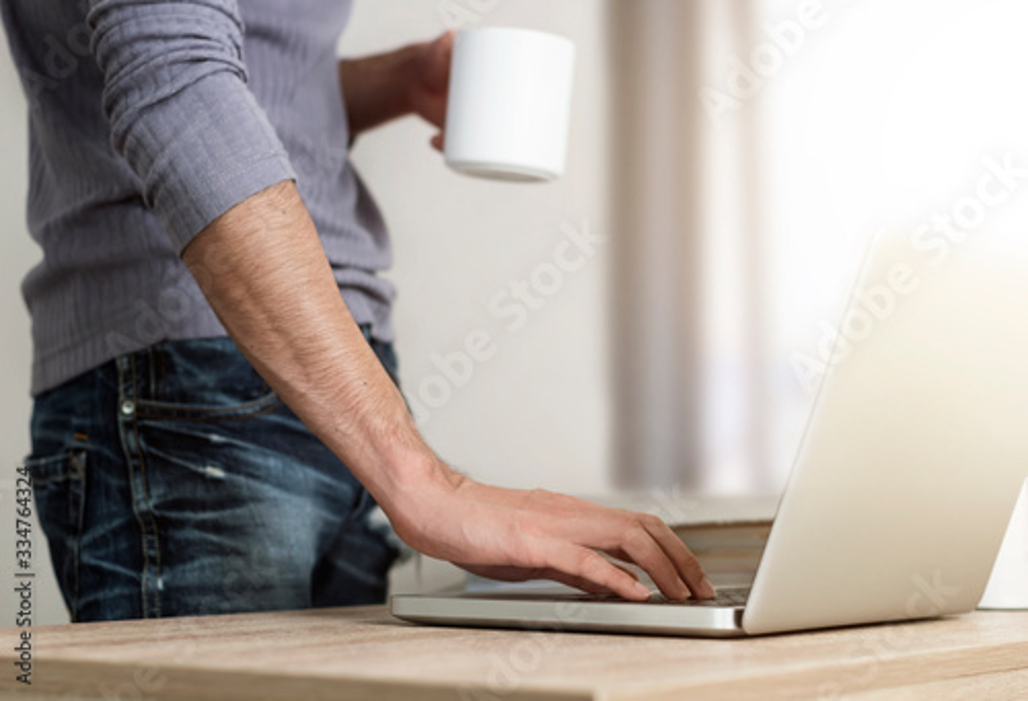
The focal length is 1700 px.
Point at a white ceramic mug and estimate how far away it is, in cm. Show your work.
Location: (510, 103)
Opposite edges: (504, 179), (515, 29)
Size in pixels = √((515 − 504)² + (179 − 29)²) = 150 px
Physical size ≈ 9.8 cm
Depth = focal length × physical size ÷ size in pixels = 1700 × 9.8 ÷ 150 = 111.1 cm
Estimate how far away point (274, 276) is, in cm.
76.6
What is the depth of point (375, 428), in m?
0.77
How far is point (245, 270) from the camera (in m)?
0.77
